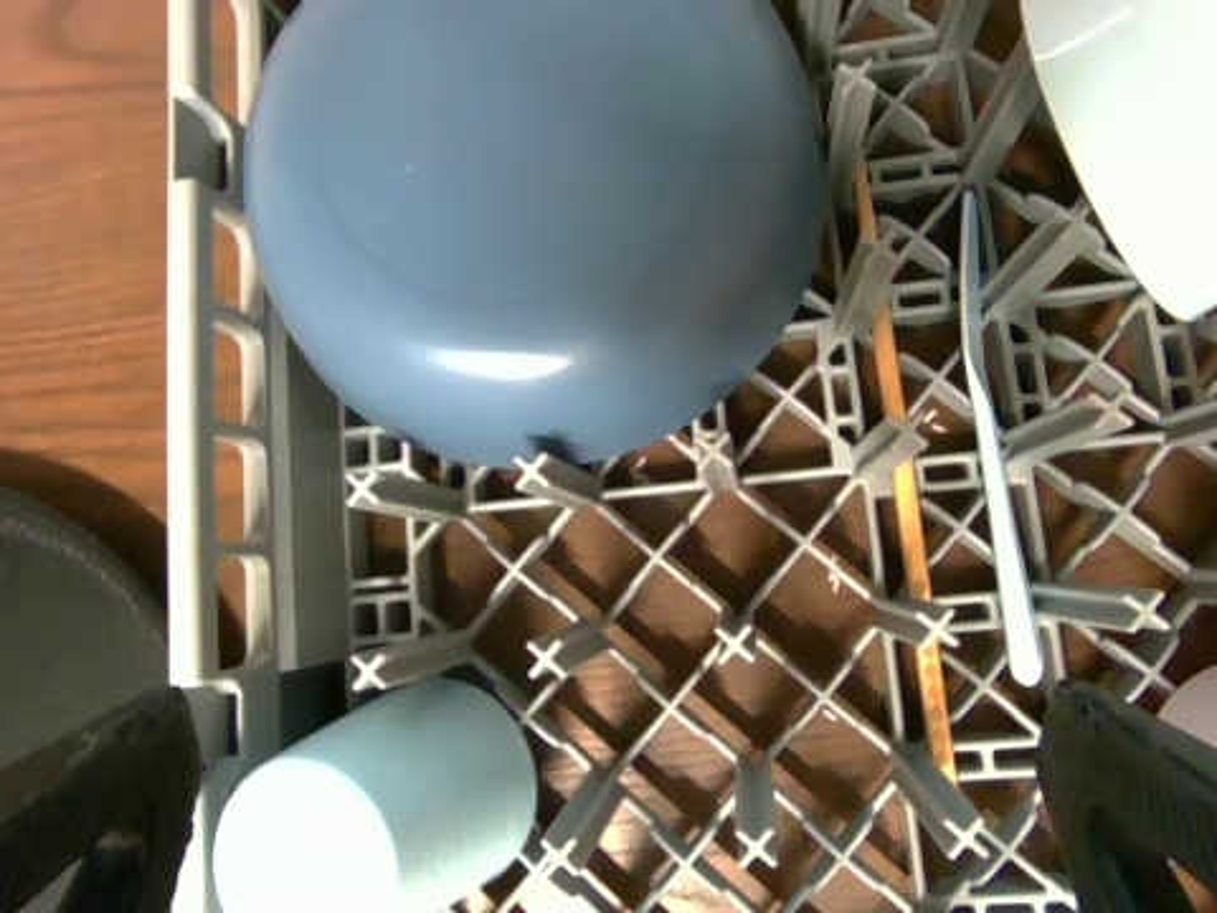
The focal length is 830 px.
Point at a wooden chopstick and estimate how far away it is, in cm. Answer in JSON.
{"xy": [908, 508], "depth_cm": 28.3}
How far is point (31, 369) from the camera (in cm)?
37.9
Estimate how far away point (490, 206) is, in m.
0.242
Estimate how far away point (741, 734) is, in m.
0.309
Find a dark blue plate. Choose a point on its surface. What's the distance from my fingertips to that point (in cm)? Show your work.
Where the fingertips would meet: at (619, 755), depth ≈ 9.5 cm
Dark blue plate: at (528, 206), depth ≈ 24.0 cm
Forward = object depth − fingertip depth = 24.0 − 9.5 = 14.5 cm
Right of the fingertips ≈ -2.7 cm
Down from the fingertips ≈ -10.7 cm
Total distance = √(forward² + right² + down²) = √(14.5² + (-2.7)² + (-10.7)²) = 18.2 cm
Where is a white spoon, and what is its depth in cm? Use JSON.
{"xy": [990, 434], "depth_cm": 27.2}
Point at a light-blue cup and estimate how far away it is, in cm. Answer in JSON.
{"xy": [366, 800], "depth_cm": 22.2}
